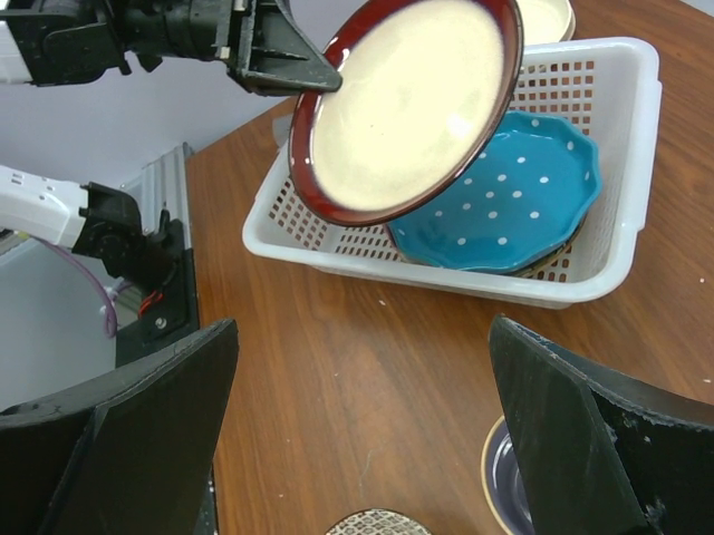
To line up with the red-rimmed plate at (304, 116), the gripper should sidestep left.
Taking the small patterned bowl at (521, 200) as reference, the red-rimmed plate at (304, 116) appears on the left side in the photo.
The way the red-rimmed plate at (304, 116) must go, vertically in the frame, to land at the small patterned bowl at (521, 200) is down.
